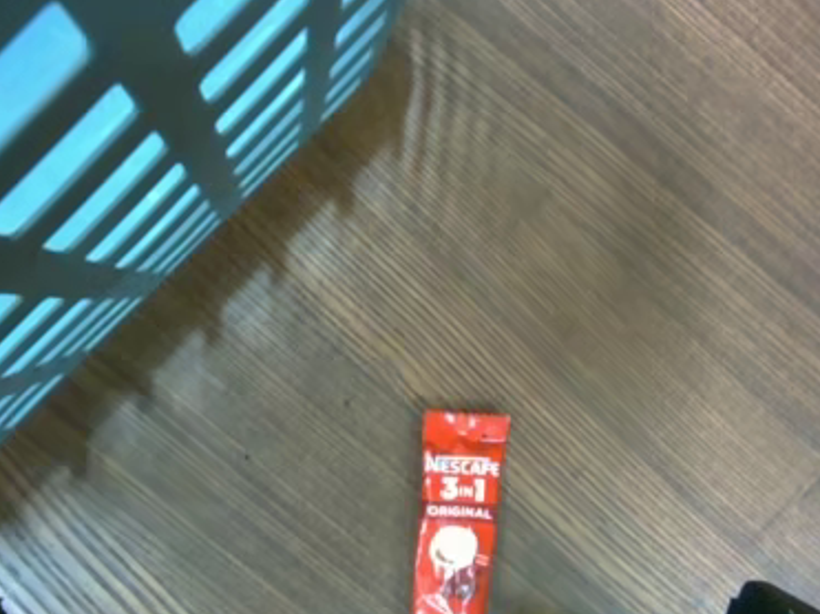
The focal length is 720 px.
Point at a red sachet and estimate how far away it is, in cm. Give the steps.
Position in the image: (465, 436)
Endpoints: (413, 586), (488, 594)
Apparent span = sqrt((488 - 413)^2 + (594 - 586)^2) = 75 px
Actual span ≈ 3.0 cm
Distance from the camera = focal length * actual span / apparent span = 720 * 3.0 / 75 = 28.8 cm
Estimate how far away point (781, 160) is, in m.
0.298
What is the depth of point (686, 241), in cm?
29.6
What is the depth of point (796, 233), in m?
0.298
